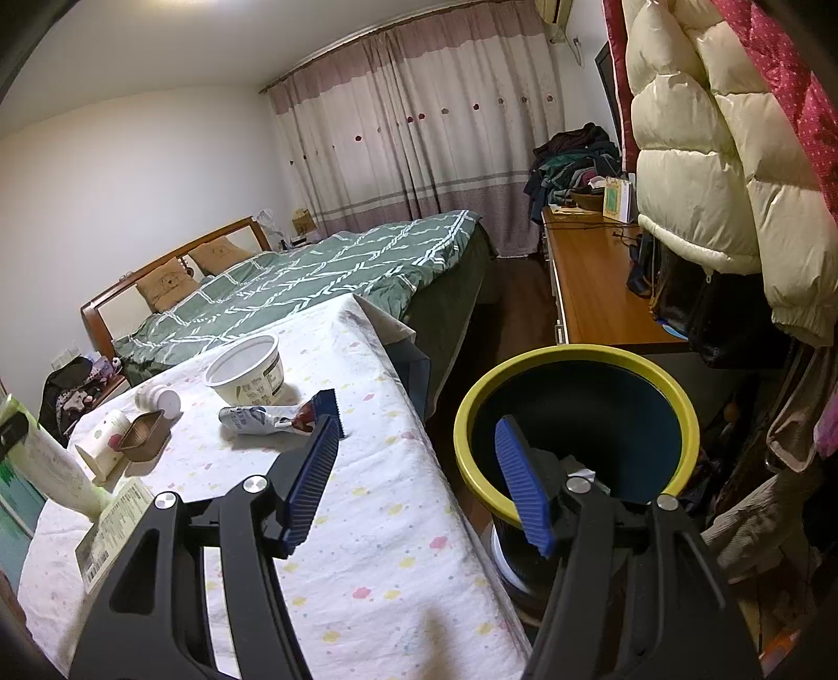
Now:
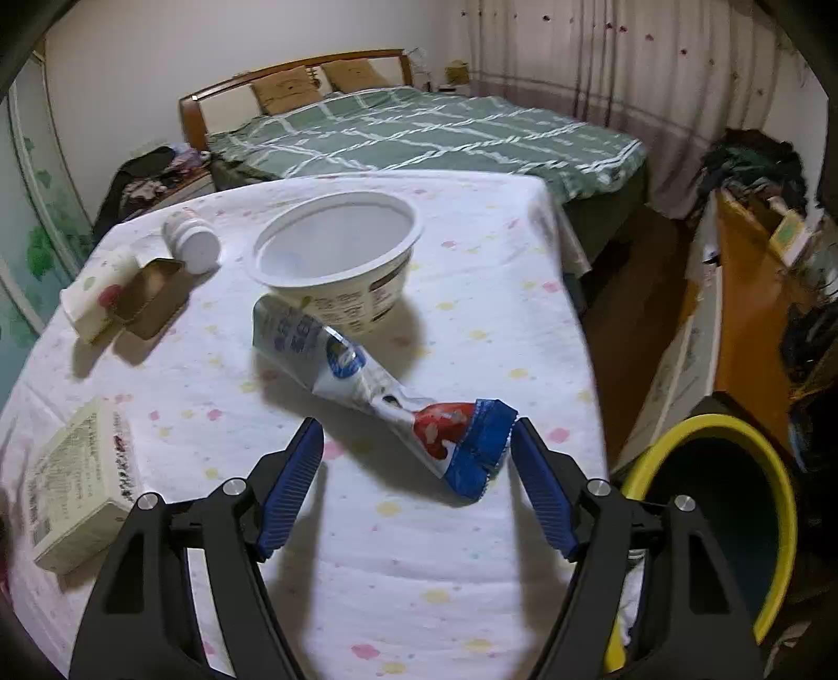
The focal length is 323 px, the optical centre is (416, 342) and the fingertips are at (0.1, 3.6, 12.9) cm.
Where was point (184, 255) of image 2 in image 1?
[160, 406]
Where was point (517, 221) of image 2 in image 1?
[334, 322]
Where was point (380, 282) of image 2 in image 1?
[267, 370]
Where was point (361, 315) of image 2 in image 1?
[265, 391]
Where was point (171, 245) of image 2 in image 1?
[147, 405]
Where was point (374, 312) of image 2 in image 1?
[271, 388]
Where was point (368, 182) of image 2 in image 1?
[254, 337]
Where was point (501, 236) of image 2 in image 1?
[329, 335]
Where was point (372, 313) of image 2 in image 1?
[270, 389]
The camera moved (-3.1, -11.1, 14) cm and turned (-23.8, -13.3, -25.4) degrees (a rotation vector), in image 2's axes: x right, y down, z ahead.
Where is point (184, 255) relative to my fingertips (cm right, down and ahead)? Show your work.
Same point in image 1: (160, 406)
Lens distortion: too large to triangulate
Depth by eye: about 20.1 cm
Right of the camera: about -18.5 cm
Down from the camera: about -6.9 cm
Offset = (right, down, depth) - fingertips = (-18.5, -6.9, 20.1) - (0.1, 3.6, 12.9) = (-18.6, -10.5, 7.2) cm
If I closed now, would that point be between the fingertips? no
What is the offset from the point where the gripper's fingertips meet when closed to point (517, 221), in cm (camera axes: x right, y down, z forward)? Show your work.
Same point in image 1: (334, 322)
Lens distortion: too large to triangulate
Depth by eye: about 21.1 cm
Right of the camera: about 7.3 cm
Down from the camera: about -8.7 cm
Offset = (right, down, depth) - fingertips = (7.3, -8.7, 21.1) - (0.1, 3.6, 12.9) = (7.2, -12.3, 8.2) cm
If I closed now, would that point be between the fingertips? no
